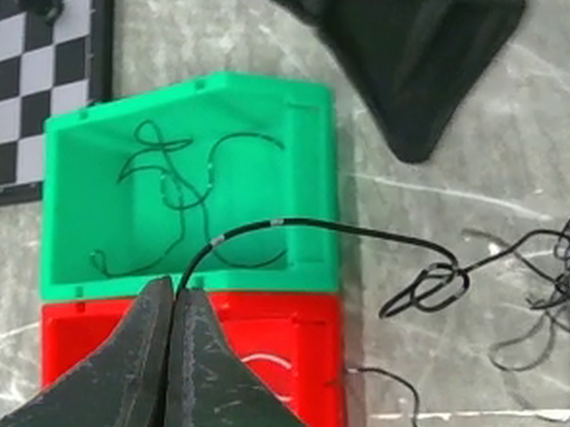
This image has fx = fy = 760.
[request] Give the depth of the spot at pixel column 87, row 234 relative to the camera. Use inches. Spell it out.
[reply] nineteen inches
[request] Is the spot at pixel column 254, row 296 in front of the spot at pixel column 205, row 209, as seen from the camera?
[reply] yes
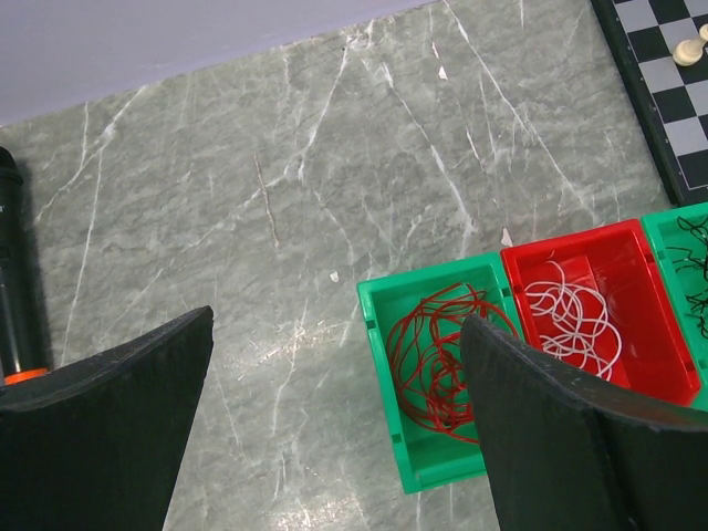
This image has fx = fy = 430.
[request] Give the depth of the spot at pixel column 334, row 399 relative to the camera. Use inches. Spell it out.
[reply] sixteen inches
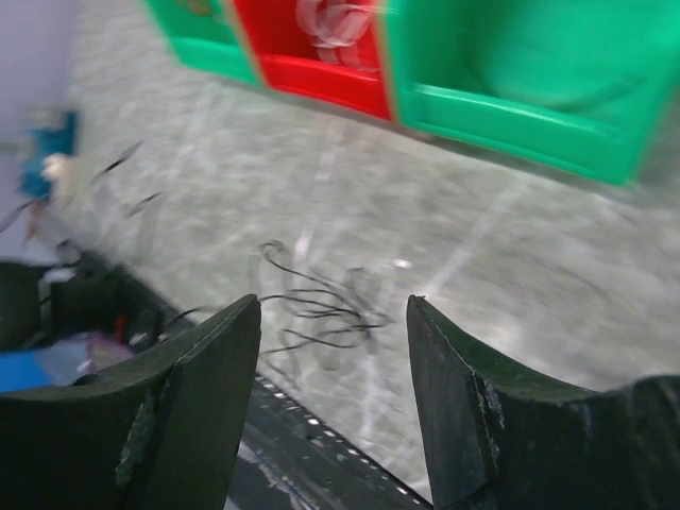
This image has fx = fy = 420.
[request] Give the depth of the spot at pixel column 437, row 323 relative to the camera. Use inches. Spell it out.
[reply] four inches
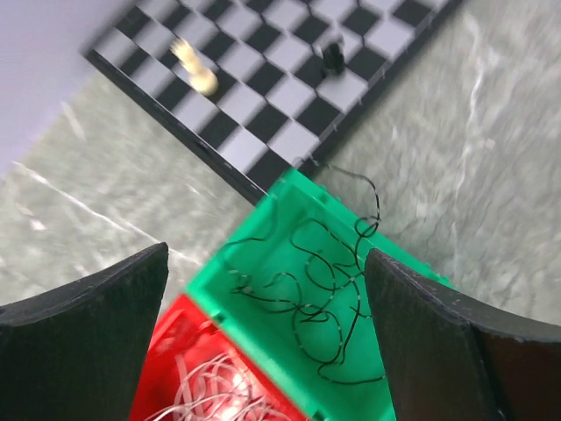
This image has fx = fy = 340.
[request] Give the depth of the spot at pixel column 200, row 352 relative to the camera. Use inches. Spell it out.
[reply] twelve inches
